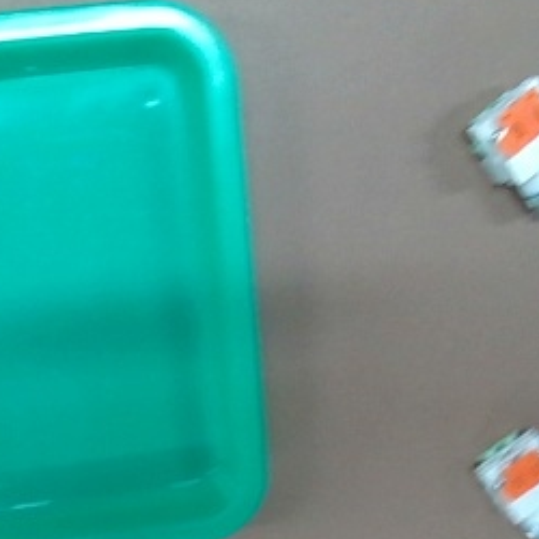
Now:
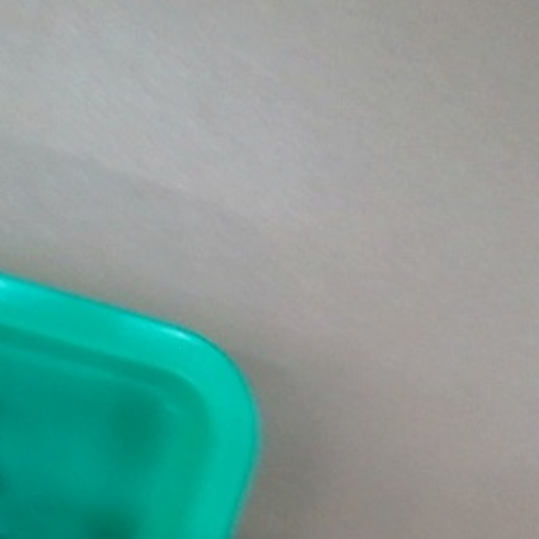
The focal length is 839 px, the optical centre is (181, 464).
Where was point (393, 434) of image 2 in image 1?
[341, 34]
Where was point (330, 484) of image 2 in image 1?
[310, 92]
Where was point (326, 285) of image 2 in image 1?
out of view
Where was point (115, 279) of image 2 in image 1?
out of view
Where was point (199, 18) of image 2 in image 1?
out of view
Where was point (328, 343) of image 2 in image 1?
out of view
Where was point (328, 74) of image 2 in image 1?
out of view
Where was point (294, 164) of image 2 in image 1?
out of view
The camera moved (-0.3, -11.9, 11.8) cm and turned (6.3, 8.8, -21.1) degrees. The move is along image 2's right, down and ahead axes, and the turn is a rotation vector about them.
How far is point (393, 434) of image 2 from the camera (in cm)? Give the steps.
In image 1: (341, 34)
Lens distortion: small
Without the rotation = (341, 34) rotated by (-6.3, -8.8, 21.1) degrees = (326, 210)
Shift in y = 210 - 434 = -224 px
Pixels from centre = 210 - 464 = -254 px
Depth = (focal length × move down - pixels from centre × move ahead) / shift = (839 × (-11.9) - (-254) × 11.8) / (-224) = (-9984.1 - (-2997.2)) / (-224) = -6986.9 / (-224) = 31.2 cm
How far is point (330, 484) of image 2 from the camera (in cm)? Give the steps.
In image 1: (310, 92)
Lens distortion: small
Without the rotation = (310, 92) rotated by (-6.3, -8.8, 21.1) degrees = (282, 246)
Shift in y = 246 - 484 = -238 px
Pixels from centre = 246 - 464 = -218 px
Depth = (focal length × move down - pixels from centre × move ahead) / shift = (839 × (-11.9) - (-218) × 11.8) / (-238) = (-9984.1 - (-2572.4)) / (-238) = -7411.7 / (-238) = 31.1 cm
